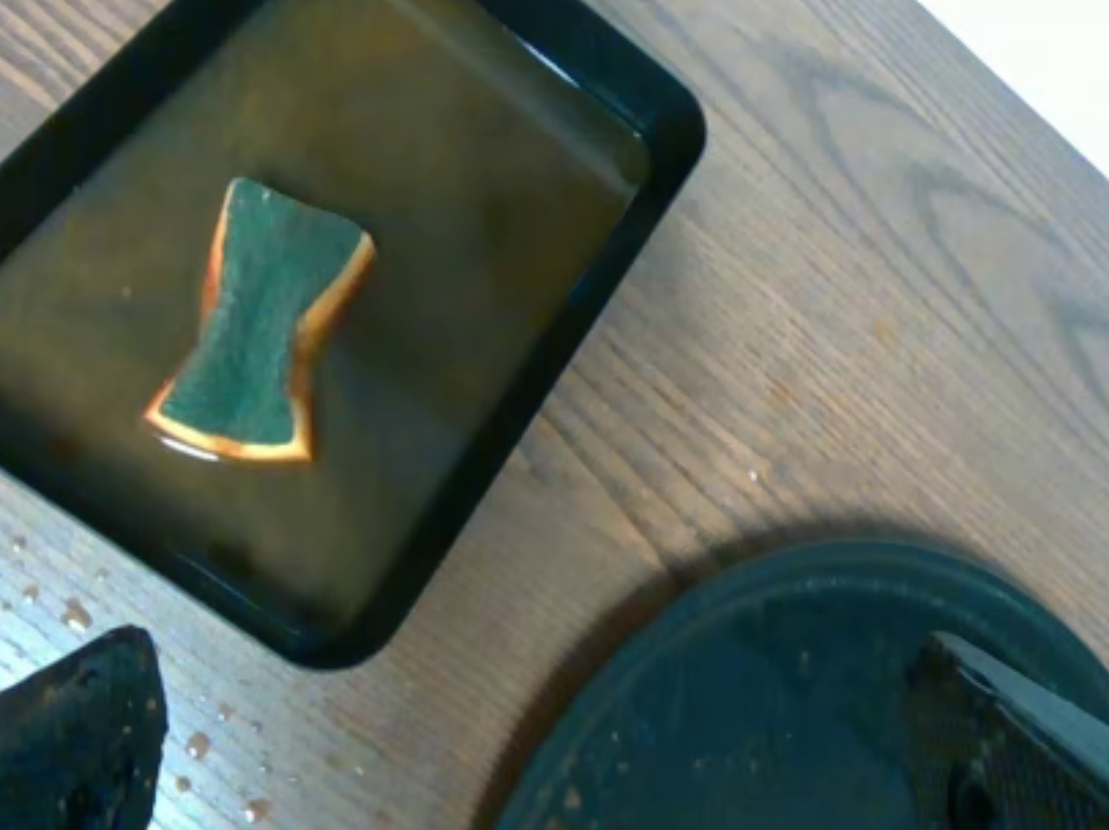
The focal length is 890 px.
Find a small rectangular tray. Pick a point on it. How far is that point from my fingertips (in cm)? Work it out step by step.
Where the fingertips would meet: pixel (523, 678), depth ≈ 9.5 cm
Small rectangular tray: pixel (564, 36), depth ≈ 37.4 cm
Forward = object depth - fingertip depth = 37.4 - 9.5 = 27.9 cm
Right of the fingertips ≈ 1.4 cm
Down from the fingertips ≈ -17.2 cm
Distance = √(forward² + right² + down²) = √(27.9² + 1.4² + (-17.2)²) = 32.8 cm
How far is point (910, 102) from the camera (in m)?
0.465
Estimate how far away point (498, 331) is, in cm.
35.7
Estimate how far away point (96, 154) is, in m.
0.311
